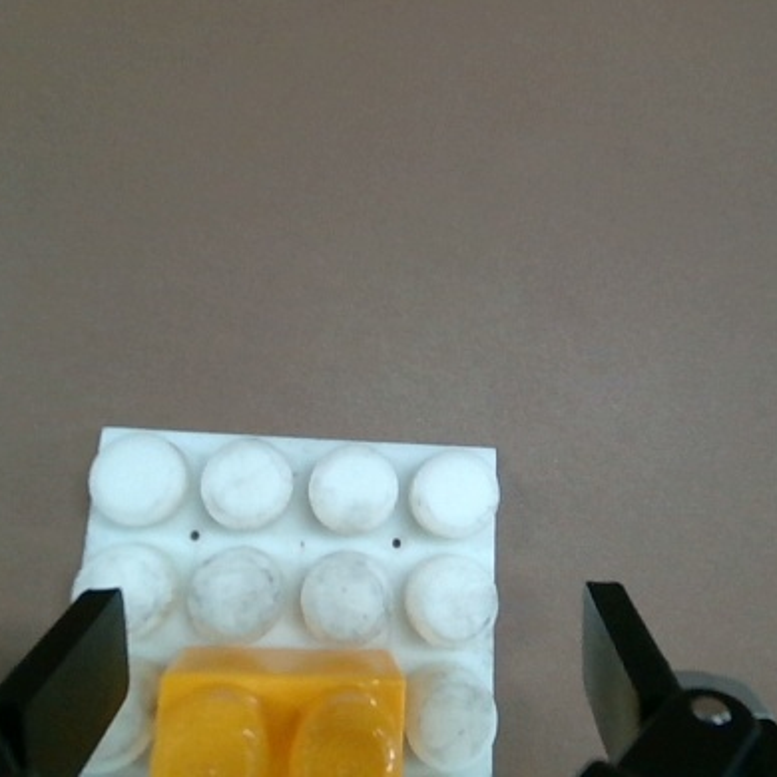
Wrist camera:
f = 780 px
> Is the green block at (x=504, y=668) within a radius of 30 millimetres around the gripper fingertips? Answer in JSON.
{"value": null}
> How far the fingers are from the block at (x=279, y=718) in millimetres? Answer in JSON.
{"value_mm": 49}
